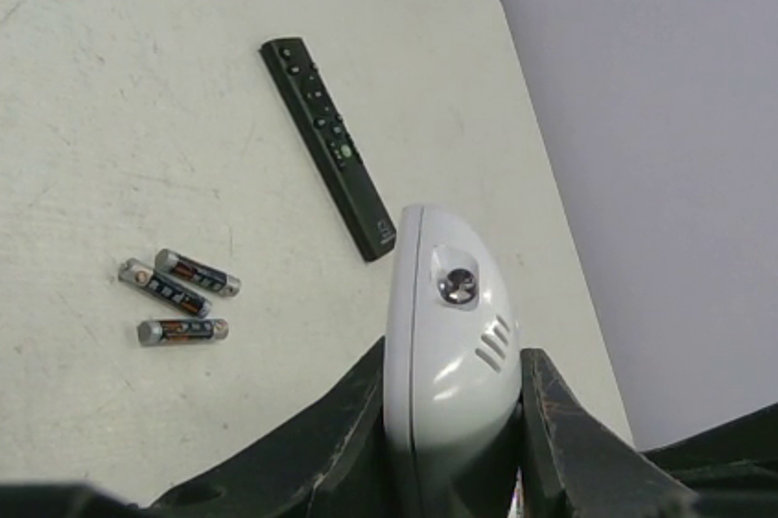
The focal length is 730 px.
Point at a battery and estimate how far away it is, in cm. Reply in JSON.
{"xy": [170, 262], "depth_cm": 32.3}
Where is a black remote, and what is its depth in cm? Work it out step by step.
Location: (294, 69)
Endpoints: (279, 40), (383, 253)
Apparent span = sqrt((383 - 279)**2 + (253 - 40)**2) = 237 px
Actual span ~ 14.8 cm
Distance from the camera = focal length * actual span / apparent span = 730 * 14.8 / 237 = 45.6 cm
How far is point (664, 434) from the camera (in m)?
0.851
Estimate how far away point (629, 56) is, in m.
0.907
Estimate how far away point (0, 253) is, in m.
0.265
